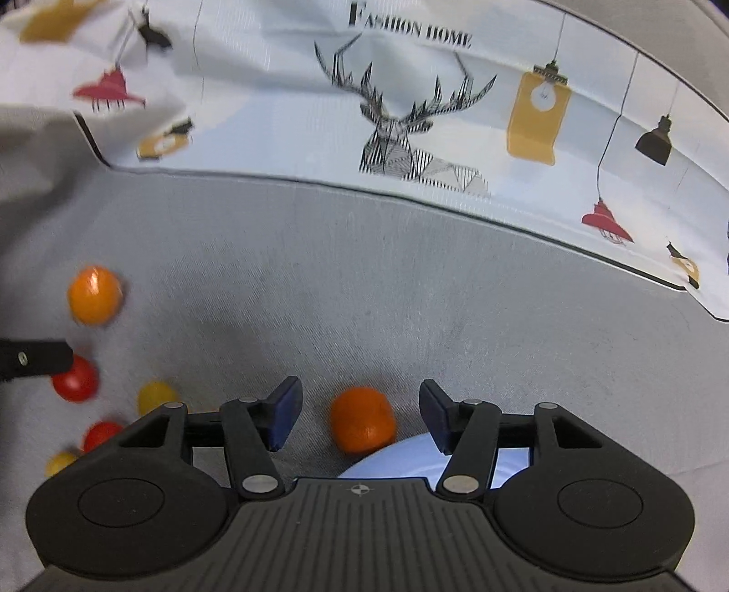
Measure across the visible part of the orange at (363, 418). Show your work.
True size ≈ 3.3 cm
Edges: (331, 428), (392, 411)
Size in pixels = √((392 - 331)² + (428 - 411)²) = 63 px
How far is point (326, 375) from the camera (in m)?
0.198
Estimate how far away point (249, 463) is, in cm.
6.3
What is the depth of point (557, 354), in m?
0.220
